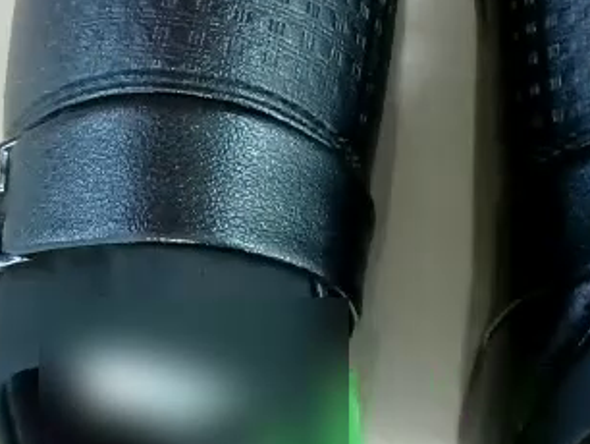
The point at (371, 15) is 2 in above the table.
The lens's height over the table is 7 in.
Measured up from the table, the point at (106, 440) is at 4 in.
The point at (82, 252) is 4 in above the table.
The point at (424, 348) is 0 in above the table.
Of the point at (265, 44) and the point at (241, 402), the point at (265, 44) is lower.
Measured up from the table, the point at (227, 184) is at 3 in.
